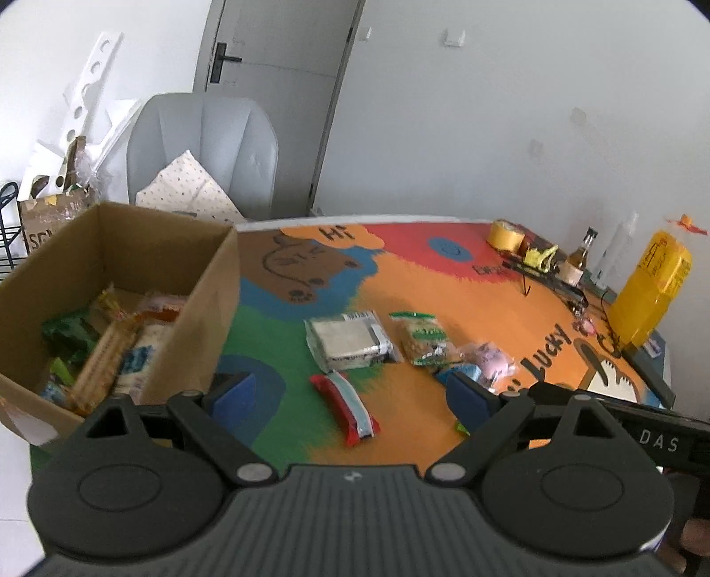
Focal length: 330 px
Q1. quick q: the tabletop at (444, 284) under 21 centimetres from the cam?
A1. Nope

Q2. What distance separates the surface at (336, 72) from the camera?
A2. 164 centimetres

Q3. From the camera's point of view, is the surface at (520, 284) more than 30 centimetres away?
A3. Yep

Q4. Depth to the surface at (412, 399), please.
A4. 29 centimetres

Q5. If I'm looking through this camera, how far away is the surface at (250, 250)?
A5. 42 centimetres

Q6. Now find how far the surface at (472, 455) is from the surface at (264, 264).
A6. 38 centimetres

